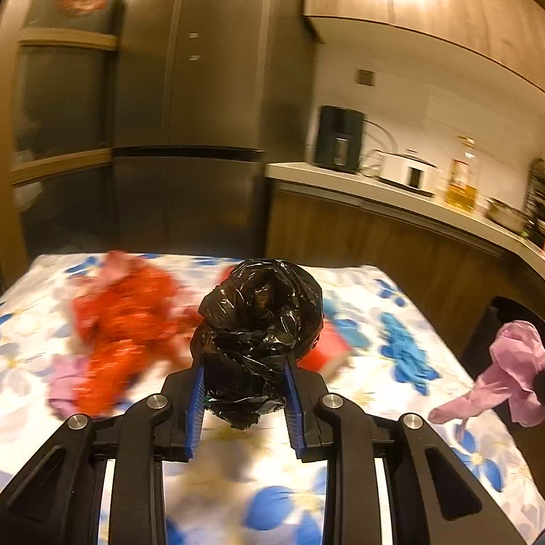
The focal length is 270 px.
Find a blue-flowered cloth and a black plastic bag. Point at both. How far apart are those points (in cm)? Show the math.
Blue-flowered cloth: at (244, 503), depth ≈ 15.4 cm
Black plastic bag: at (263, 314), depth ≈ 11.6 cm
Offset in the image plane ≈ 15.1 cm
Depth offset = 15.4 - 11.6 = 3.8 cm
Total distance = √(offset in the image plane² + depth offset²) = √(15.1² + 3.8²) = 15.6 cm
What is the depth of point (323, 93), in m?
1.102
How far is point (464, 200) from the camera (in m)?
0.849
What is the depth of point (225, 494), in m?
0.160
